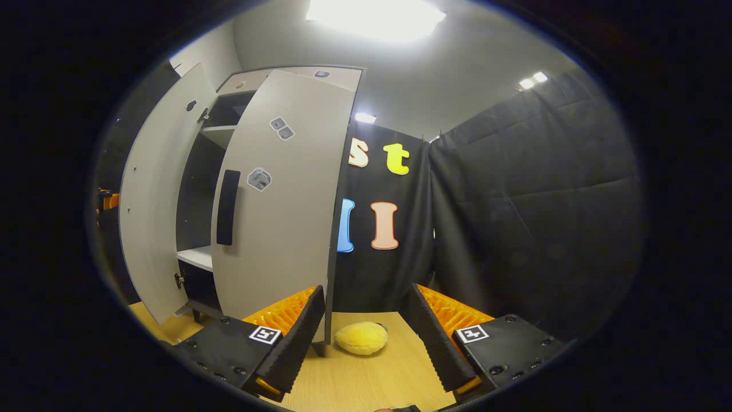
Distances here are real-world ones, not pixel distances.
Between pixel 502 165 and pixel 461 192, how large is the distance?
0.32 meters

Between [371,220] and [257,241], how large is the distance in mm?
757

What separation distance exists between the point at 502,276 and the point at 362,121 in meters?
1.39

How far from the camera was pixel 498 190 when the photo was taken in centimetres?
68.1

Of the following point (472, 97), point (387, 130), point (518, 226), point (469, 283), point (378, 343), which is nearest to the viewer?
point (378, 343)

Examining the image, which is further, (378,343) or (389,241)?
(389,241)

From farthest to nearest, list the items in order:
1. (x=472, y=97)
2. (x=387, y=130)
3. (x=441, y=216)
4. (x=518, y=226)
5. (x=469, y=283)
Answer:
1. (x=472, y=97)
2. (x=387, y=130)
3. (x=441, y=216)
4. (x=469, y=283)
5. (x=518, y=226)

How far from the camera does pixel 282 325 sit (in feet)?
0.26

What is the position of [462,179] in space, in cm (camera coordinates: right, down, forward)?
(56.4, -19.3, 92.9)

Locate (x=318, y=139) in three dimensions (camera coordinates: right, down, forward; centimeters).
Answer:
(-11.4, -19.8, 41.2)

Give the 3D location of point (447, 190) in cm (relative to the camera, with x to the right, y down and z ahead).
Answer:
(51.5, -13.7, 104.8)

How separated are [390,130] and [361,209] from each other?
75.8cm

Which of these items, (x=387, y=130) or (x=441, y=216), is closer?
(x=441, y=216)

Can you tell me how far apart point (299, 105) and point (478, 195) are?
2.940 feet

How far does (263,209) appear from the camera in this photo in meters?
0.37

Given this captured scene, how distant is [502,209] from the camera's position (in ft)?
2.14

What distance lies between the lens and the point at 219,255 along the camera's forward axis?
12.57 inches

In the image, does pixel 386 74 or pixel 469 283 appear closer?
pixel 469 283

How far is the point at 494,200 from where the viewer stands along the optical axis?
2.306 ft

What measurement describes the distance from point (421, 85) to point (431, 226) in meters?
1.74

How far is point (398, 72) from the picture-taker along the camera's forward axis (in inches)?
55.05

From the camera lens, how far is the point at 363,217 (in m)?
1.05

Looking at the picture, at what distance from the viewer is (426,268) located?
3.426ft
